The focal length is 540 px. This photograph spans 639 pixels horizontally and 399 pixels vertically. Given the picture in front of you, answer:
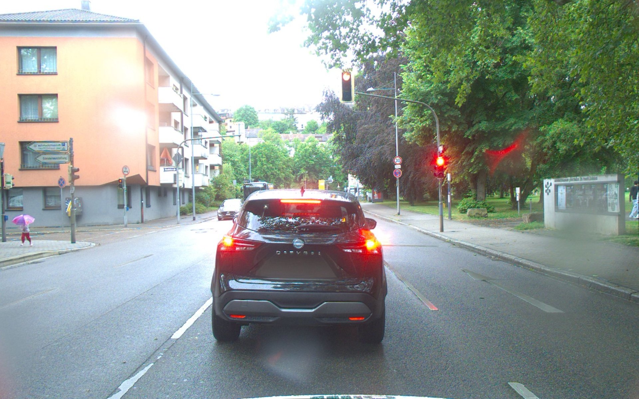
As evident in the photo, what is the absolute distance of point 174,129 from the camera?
145ft

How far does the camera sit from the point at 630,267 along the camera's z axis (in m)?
10.5

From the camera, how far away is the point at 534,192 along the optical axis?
119 ft

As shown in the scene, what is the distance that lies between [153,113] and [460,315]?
34.5 m

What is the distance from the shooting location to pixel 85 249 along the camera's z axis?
1838cm

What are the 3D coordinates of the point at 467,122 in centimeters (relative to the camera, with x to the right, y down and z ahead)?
(937, -458, 3523)

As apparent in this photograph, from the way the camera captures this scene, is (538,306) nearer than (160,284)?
Yes

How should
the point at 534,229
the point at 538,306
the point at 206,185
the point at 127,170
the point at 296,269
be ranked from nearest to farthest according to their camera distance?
the point at 296,269, the point at 538,306, the point at 534,229, the point at 127,170, the point at 206,185

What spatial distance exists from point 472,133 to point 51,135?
2584 centimetres

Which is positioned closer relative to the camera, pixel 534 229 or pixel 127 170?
pixel 534 229

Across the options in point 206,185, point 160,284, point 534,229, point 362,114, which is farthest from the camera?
point 362,114

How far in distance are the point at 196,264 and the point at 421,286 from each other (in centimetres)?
556

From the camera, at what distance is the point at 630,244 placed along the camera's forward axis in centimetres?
1369

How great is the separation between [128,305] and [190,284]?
1797 millimetres

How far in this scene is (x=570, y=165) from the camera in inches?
1287

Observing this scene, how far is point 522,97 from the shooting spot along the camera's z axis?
37279 millimetres

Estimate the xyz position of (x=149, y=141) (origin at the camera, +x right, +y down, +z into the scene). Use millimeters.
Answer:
(-11699, -3518, 35971)

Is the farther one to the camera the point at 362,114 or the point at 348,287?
the point at 362,114

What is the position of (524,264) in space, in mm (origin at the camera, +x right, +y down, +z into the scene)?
(4735, 1556, 12770)

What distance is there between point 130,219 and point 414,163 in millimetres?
30336

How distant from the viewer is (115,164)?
3330 cm

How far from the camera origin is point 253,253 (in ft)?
16.9

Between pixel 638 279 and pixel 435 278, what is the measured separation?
135 inches
